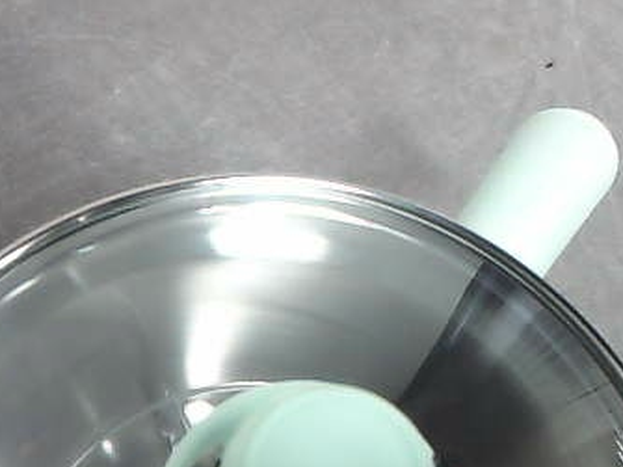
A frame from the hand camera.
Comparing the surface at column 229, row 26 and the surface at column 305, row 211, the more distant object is the surface at column 229, row 26.
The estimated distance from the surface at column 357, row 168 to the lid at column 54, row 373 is 22.6 centimeters.
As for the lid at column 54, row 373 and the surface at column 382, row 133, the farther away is the surface at column 382, row 133.
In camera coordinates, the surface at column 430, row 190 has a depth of 37.4 centimeters.
